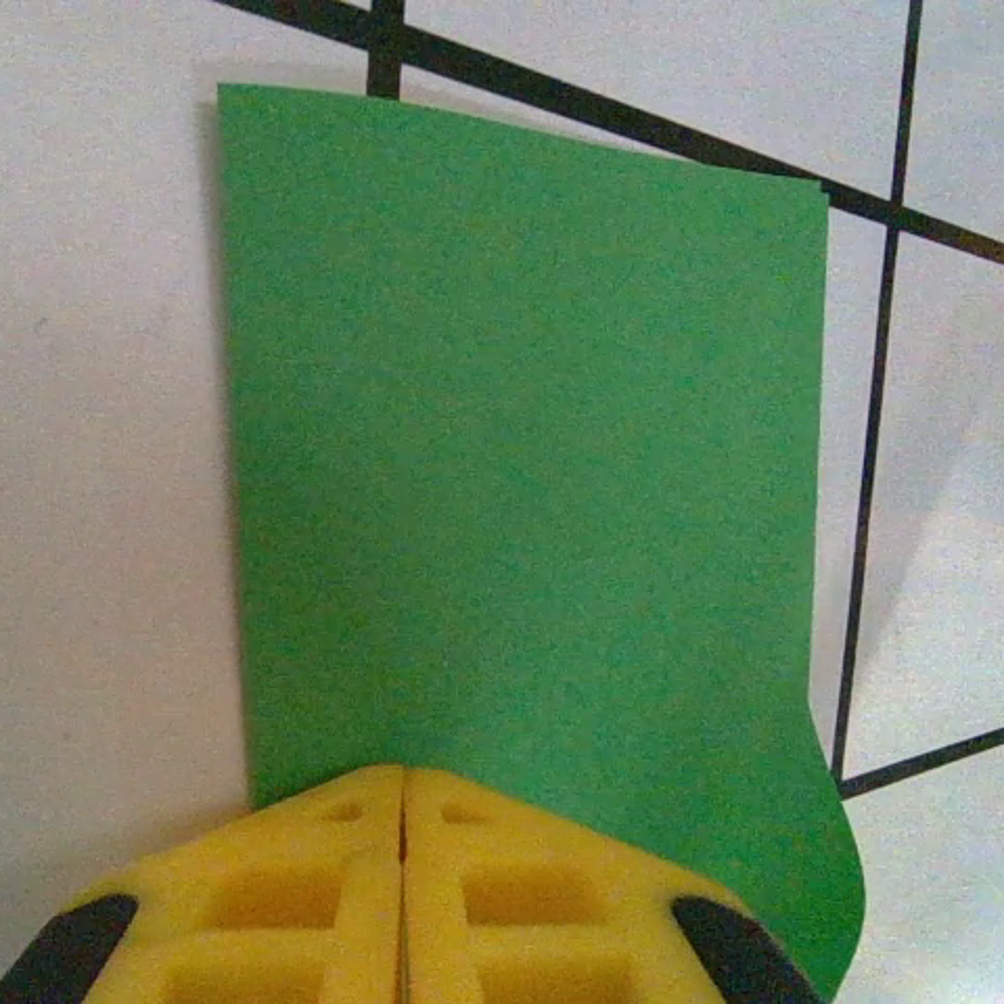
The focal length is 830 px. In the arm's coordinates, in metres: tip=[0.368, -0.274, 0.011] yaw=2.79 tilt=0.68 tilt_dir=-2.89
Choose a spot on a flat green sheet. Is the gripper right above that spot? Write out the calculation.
Flat green sheet: pixel (528, 461)
Going straight down, the gripper lands at: (394, 804)
Error right in the picture ≈ 0.018 m
Error up in the picture ≈ 0.038 m
Picture right, in the arm's axes = (cos(yaw), sin(yaw)) = (cos(2.79), sin(2.79)) = (-0.939, 0.344)
Picture up, in the arm's axes = (-sin(yaw), cos(yaw)) = (-0.344, -0.939)
Move = error right · picture right + error up · picture up = 0.018 · (-0.939, 0.344) + 0.038 · (-0.344, -0.939) = (-0.030, -0.029) m
Target = tip + move = (0.368, -0.274) + (-0.030, -0.029) = (0.338, -0.303) m
Distance to move = √((-0.030)² + (-0.029)²) = 0.042 m
Lined up (within 0.02 m)? 0.042 ≥ 0.02, so no
